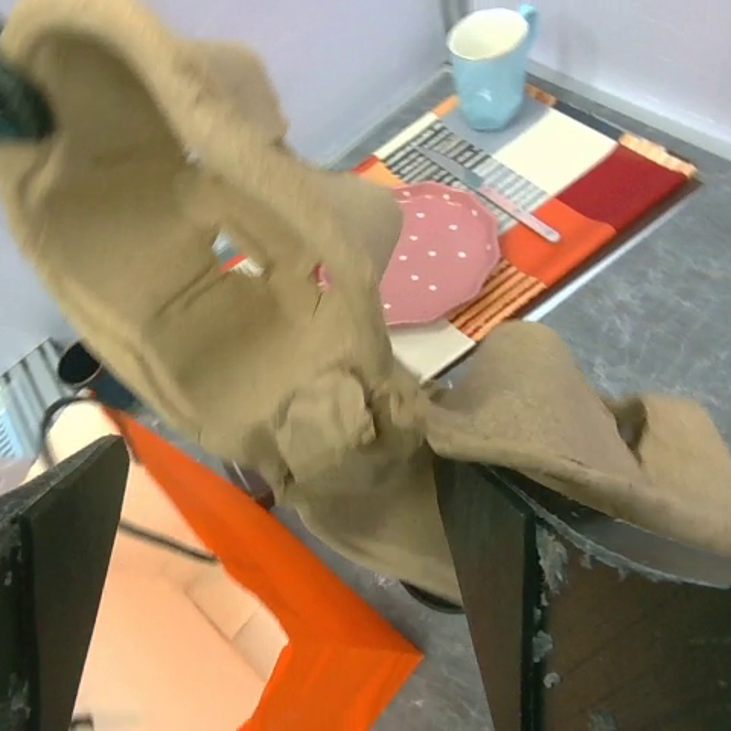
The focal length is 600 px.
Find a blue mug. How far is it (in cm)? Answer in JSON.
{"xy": [489, 61], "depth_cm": 63.2}
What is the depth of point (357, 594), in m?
0.516
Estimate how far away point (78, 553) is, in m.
0.113
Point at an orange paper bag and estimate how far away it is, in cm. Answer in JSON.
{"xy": [261, 609], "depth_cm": 27.4}
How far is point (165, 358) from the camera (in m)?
0.167
